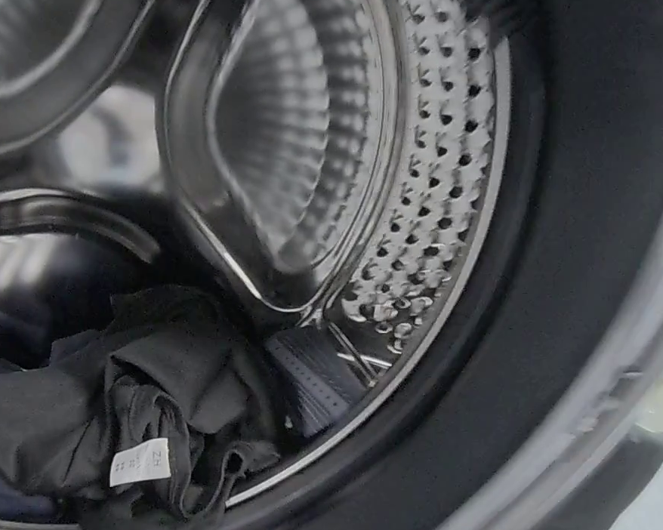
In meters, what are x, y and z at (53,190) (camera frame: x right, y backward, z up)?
(-0.203, -0.262, 0.065)

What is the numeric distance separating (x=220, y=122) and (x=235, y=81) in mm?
33

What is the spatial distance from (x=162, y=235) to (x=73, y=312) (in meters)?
0.106

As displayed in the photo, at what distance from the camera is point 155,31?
0.243m

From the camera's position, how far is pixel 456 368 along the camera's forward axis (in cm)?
16.3

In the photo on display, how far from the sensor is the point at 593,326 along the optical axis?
0.355ft

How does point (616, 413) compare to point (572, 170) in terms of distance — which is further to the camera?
point (616, 413)

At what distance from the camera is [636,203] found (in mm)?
93

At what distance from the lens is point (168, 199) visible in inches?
11.86

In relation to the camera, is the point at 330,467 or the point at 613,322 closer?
the point at 613,322

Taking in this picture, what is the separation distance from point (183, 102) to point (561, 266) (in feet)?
0.849

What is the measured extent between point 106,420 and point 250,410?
76 mm

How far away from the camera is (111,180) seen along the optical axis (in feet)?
0.909

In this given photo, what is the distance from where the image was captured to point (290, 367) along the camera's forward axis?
0.314 metres

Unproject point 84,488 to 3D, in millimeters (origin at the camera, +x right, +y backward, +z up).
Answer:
(-125, -153, -103)

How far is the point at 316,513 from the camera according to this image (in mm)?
164
